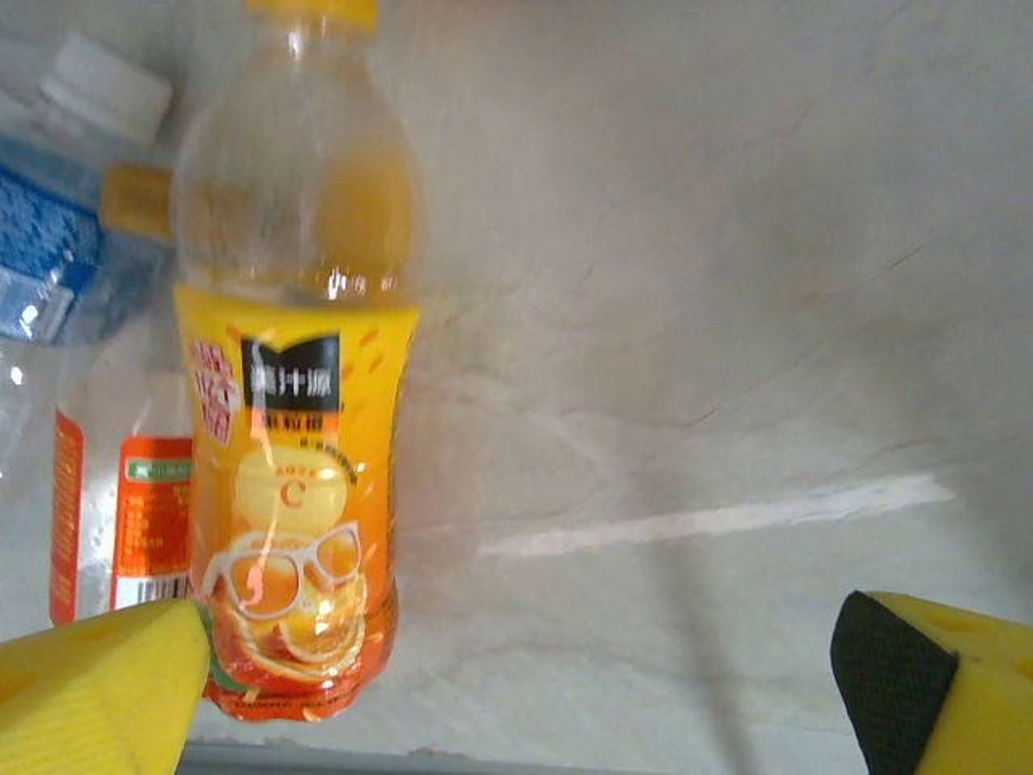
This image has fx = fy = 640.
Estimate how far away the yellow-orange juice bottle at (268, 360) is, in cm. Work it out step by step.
True size ~ 5.3 cm
Edges: (186, 360), (405, 360)
Apparent size = 405 - 186 = 219 px
Distance from the camera = focal length * true size / apparent size = 640 * 5.3 / 219 = 15.5 cm
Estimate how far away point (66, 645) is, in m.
0.075
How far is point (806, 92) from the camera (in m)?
0.142
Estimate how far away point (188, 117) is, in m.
0.210
